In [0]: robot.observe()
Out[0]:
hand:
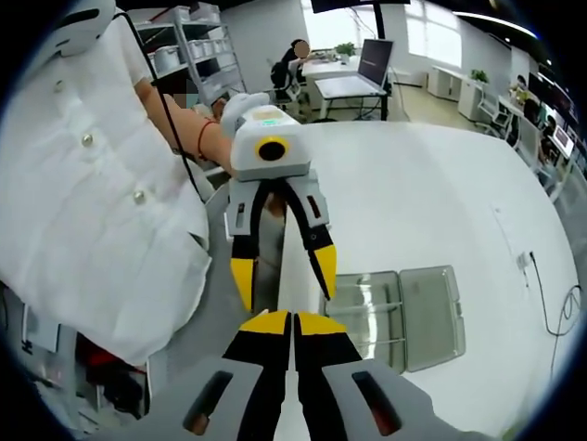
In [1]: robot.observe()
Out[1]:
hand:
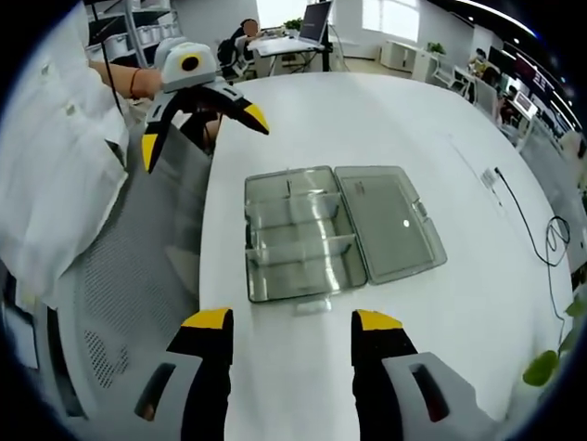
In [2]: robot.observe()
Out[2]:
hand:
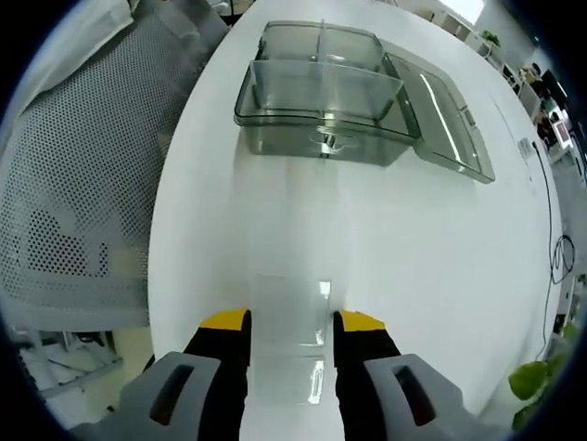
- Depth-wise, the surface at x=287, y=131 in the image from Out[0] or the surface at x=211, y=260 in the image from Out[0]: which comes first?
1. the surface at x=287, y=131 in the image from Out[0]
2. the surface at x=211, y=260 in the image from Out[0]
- 1
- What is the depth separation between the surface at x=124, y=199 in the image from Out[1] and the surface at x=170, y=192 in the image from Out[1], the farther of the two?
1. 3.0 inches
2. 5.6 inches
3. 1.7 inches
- 1
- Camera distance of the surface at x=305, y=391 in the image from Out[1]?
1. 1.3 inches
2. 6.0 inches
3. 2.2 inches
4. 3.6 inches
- 2
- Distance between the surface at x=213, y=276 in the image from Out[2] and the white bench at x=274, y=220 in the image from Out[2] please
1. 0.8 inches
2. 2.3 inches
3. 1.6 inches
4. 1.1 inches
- 2
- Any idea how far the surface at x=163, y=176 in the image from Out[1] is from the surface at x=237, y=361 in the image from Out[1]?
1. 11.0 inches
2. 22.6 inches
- 1
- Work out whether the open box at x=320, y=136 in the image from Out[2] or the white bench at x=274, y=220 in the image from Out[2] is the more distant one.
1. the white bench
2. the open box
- 1
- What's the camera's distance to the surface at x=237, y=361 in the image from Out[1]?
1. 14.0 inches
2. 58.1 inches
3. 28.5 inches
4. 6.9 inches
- 4
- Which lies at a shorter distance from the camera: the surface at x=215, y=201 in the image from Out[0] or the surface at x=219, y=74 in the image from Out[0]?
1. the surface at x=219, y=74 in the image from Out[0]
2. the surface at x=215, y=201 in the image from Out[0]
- 2
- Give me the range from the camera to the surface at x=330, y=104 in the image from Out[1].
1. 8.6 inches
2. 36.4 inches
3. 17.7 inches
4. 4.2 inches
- 3
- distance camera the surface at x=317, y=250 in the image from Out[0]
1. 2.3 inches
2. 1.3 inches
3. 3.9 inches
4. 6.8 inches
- 4
